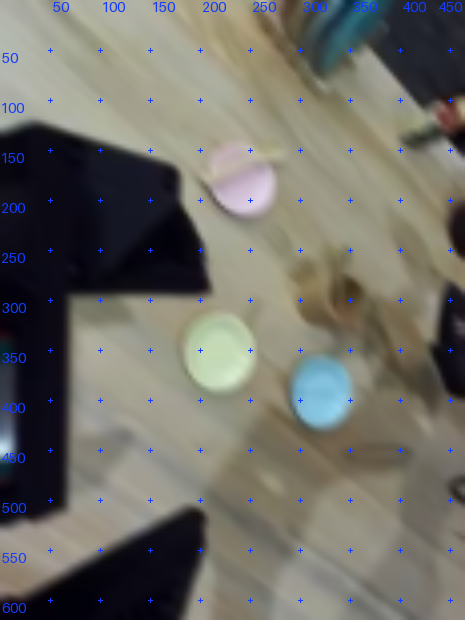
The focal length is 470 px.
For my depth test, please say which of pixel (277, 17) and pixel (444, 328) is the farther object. pixel (277, 17)
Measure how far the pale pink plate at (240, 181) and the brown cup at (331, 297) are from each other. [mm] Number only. 164
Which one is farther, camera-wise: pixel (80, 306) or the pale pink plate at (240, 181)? pale pink plate at (240, 181)
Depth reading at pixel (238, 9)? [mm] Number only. 534
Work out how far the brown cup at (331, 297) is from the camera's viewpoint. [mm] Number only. 526
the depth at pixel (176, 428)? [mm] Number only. 480
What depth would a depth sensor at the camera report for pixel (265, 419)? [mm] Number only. 518
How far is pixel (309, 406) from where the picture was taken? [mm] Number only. 533
